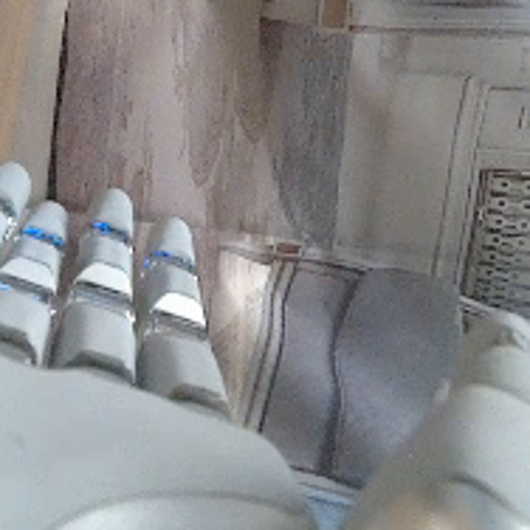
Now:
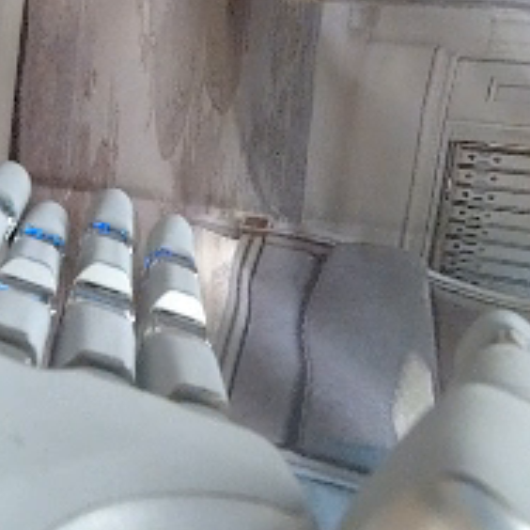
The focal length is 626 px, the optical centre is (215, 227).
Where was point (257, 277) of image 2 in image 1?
[289, 303]
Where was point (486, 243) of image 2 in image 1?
[520, 271]
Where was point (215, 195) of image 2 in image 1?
[247, 222]
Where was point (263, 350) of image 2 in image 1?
[297, 376]
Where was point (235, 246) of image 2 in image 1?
[266, 272]
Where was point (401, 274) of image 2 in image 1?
[433, 300]
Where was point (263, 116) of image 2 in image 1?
[295, 145]
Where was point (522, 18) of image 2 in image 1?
out of view
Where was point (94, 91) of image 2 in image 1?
[130, 121]
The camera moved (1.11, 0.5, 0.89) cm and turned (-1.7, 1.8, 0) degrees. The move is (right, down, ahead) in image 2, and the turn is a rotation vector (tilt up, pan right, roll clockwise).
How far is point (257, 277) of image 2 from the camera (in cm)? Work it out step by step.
Match in image 1: (289, 303)
Lens distortion: small, but non-square pixels can throw off triangulation
Depth ≈ 52.1 cm
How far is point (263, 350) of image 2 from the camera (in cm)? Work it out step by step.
Match in image 1: (297, 376)
Lens distortion: small, but non-square pixels can throw off triangulation
Depth ≈ 49.2 cm
